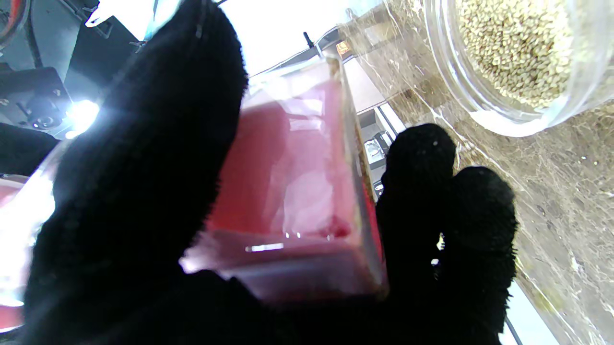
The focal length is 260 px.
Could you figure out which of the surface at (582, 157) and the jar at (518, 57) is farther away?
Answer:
The more distant is the surface at (582, 157).
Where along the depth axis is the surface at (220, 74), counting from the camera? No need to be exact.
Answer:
Estimated at 6 centimetres.
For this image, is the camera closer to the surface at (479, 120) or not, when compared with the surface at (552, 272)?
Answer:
yes
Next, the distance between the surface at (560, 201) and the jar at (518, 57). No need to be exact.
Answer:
About 19 centimetres apart.
